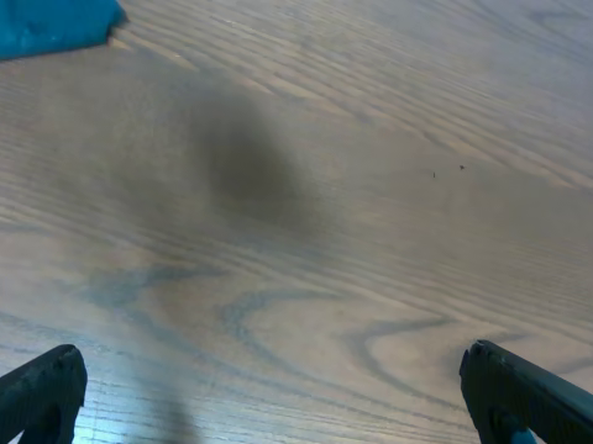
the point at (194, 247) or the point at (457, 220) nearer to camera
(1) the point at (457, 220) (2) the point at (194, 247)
(2) the point at (194, 247)
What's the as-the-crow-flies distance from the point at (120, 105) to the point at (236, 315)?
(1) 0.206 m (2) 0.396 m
(1) 0.206 m
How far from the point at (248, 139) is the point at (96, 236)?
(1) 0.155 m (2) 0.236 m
(1) 0.155 m
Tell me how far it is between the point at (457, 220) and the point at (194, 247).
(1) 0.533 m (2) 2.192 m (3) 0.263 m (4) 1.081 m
(3) 0.263 m
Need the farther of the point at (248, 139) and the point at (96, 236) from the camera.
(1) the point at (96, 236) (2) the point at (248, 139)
(2) the point at (248, 139)
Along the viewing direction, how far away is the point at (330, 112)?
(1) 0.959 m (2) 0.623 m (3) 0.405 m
(3) 0.405 m
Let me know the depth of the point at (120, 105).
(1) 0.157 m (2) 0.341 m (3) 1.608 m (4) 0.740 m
(2) 0.341 m
